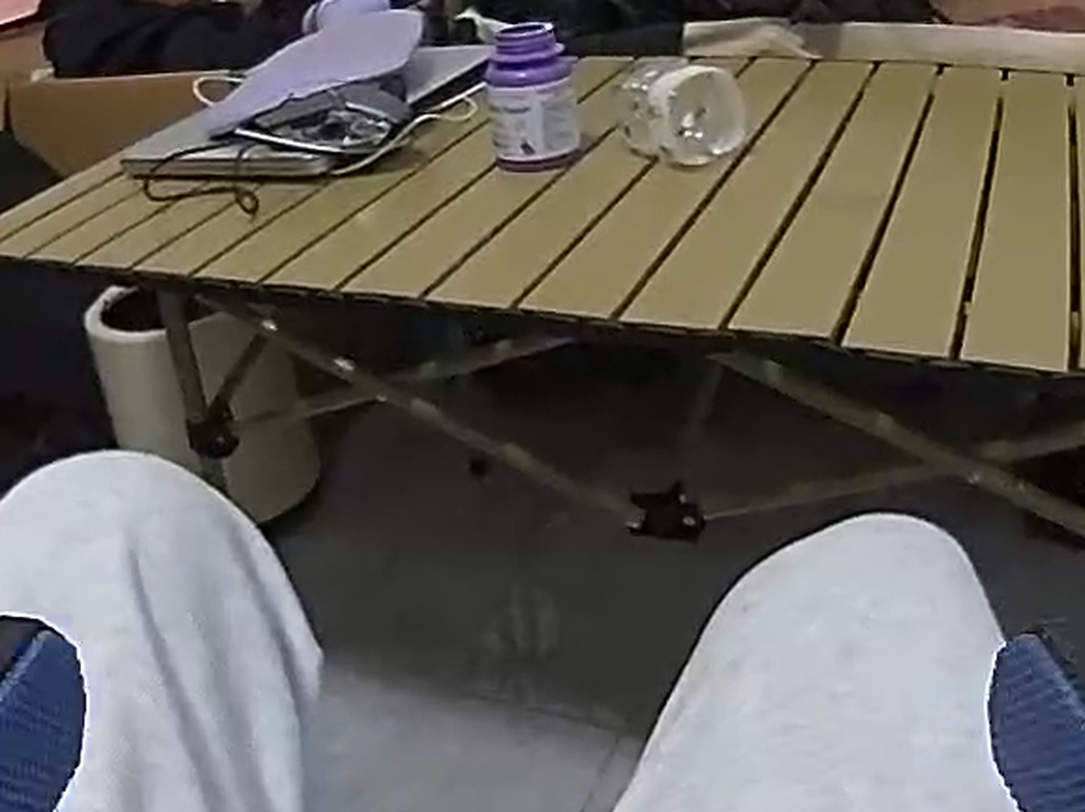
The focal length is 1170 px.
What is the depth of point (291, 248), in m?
0.738
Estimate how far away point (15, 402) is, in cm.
113.6
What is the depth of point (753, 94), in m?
0.927
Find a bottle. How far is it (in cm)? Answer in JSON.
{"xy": [528, 94], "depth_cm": 78.5}
